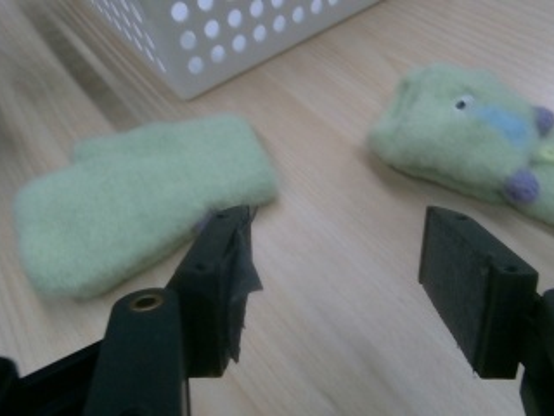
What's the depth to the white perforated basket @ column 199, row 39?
20 centimeters
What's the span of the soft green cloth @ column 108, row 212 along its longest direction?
11 centimeters
